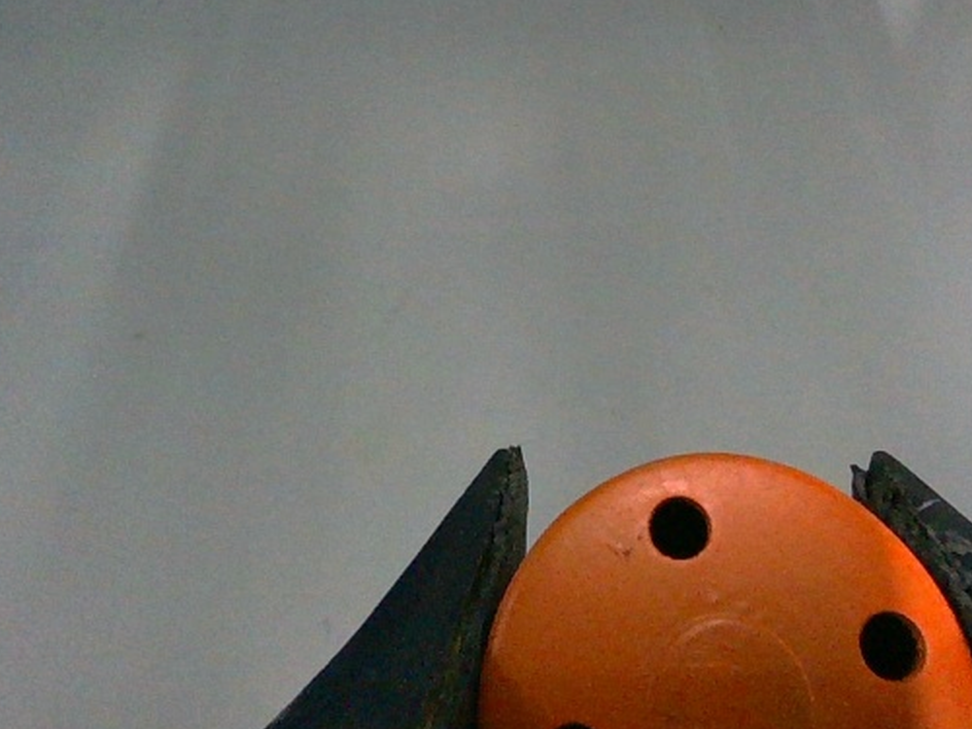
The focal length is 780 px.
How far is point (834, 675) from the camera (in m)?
0.07
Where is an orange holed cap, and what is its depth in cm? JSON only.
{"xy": [718, 613], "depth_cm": 7.0}
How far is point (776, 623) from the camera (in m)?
0.07
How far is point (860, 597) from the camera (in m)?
0.07
